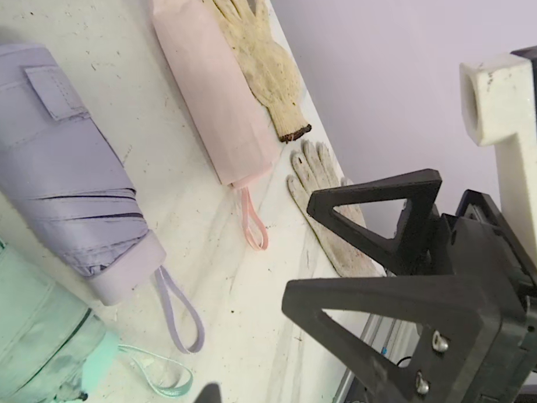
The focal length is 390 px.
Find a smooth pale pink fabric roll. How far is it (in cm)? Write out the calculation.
Position in the image: (230, 121)
Edge pixels: (194, 123), (252, 96)
Size in pixels = sqrt((252 - 194)**2 + (123 - 96)**2) = 64 px
Physical size ~ 6.1 cm
Depth = focal length * physical size / size in pixels = 390 * 6.1 / 64 = 37.2 cm
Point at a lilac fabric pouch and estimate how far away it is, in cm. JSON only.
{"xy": [13, 107], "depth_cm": 21.9}
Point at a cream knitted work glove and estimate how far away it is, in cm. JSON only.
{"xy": [265, 63], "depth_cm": 49.7}
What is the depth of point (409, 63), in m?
0.58
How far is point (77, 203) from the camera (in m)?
0.24
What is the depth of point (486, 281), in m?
0.16
